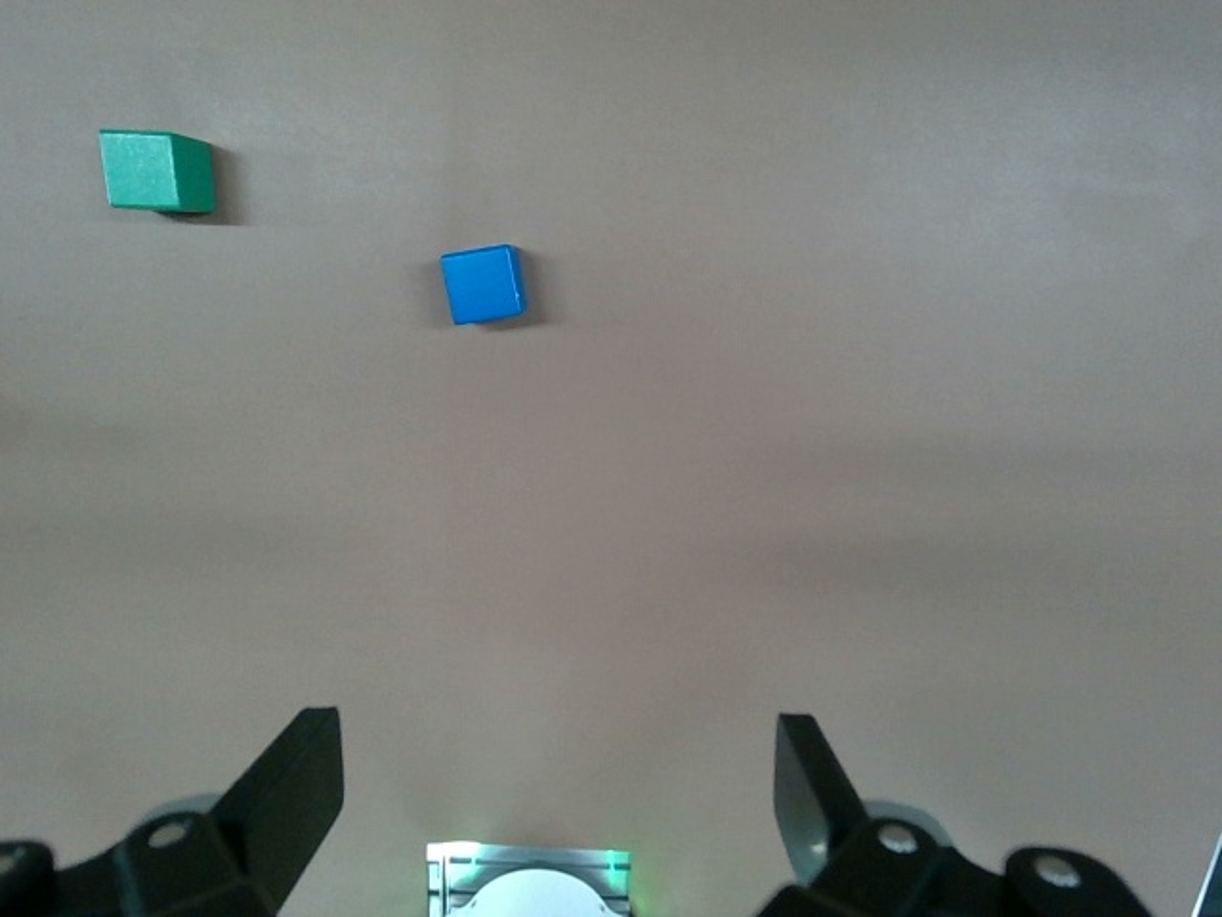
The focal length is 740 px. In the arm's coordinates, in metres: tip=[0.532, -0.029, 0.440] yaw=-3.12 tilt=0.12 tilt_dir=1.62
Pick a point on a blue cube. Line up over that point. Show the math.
Blue cube: pixel (485, 287)
Going straight down, the gripper lands at: (594, 406)
Gap right in the picture: about -0.075 m
Gap up in the picture: about 0.094 m
Picture right, in the arm's axes = (cos(yaw), sin(yaw)) = (cos(-3.12), sin(-3.12)) = (-1.000, -0.022)
Picture up, in the arm's axes = (-sin(yaw), cos(yaw)) = (0.022, -1.000)
Move = gap right * picture right + gap up * picture up = -0.075 * (-1.000, -0.022) + 0.094 * (0.022, -1.000) = (0.077, -0.092) m
Goal = tip + move = (0.532, -0.029) + (0.077, -0.092) = (0.609, -0.121) m
Distance to move = sqrt(0.077^2 + (-0.092)^2) = 0.120 m
Lined up before moving (within 0.02 m)? 0.120 >= 0.02, so no
